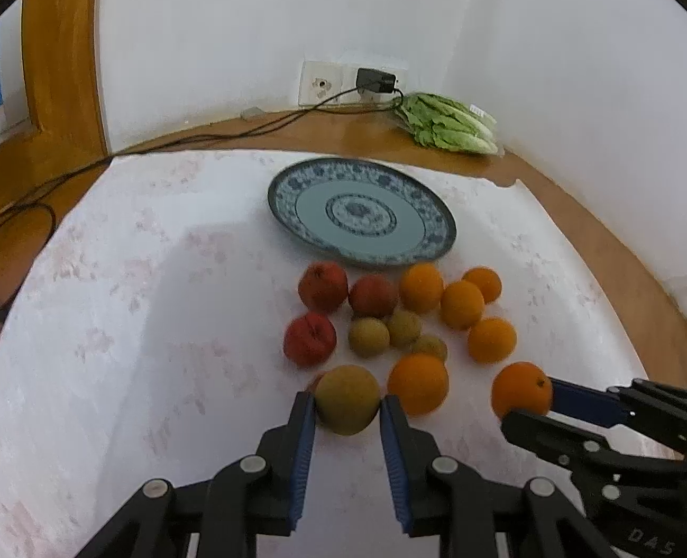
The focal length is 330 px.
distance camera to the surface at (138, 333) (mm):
176
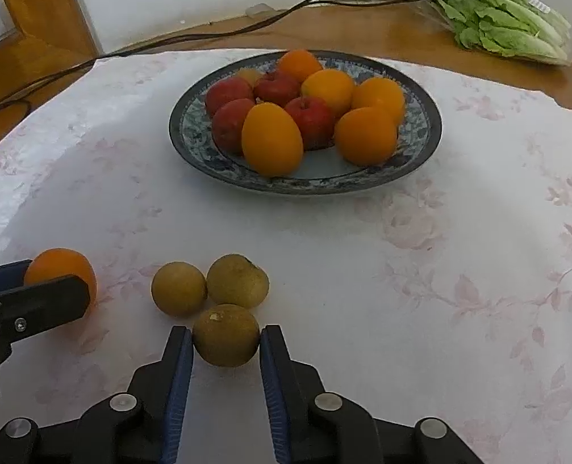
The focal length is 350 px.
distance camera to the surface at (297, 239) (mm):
168
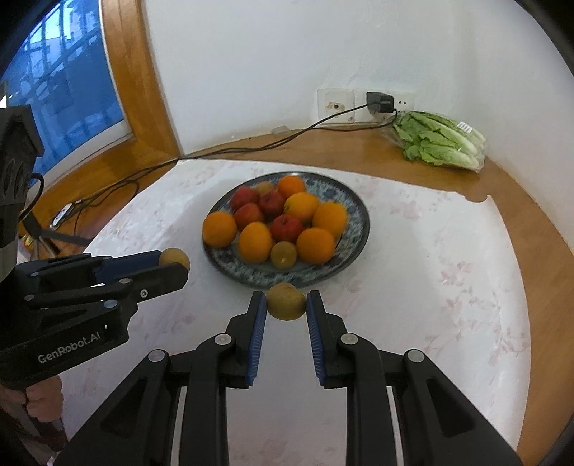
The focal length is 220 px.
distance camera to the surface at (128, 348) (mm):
155
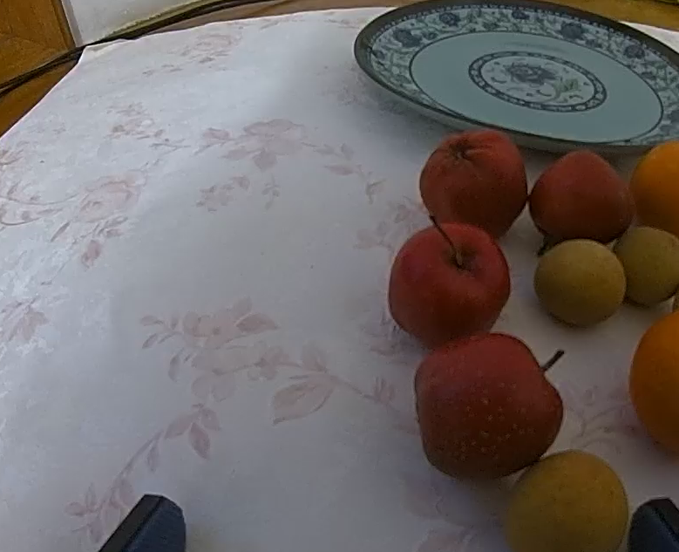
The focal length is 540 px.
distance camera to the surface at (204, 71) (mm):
279
